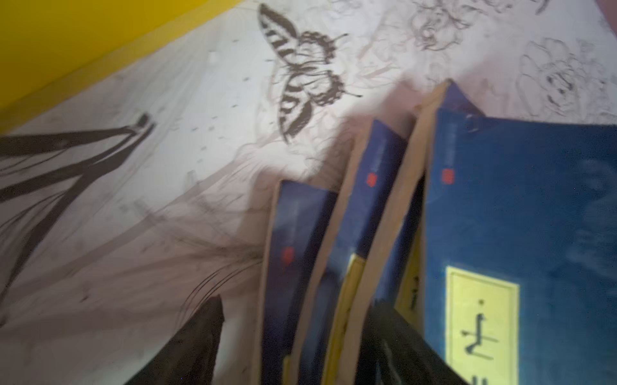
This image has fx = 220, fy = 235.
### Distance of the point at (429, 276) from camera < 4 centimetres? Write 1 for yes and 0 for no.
0

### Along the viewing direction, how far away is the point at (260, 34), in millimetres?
roughly 145 millimetres

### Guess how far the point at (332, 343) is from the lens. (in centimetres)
roughly 9.1 centimetres

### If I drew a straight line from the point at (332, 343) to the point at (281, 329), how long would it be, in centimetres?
roughly 2.3 centimetres

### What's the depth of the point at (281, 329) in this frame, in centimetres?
roughly 9.5 centimetres

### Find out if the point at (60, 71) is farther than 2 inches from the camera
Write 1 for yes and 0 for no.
1

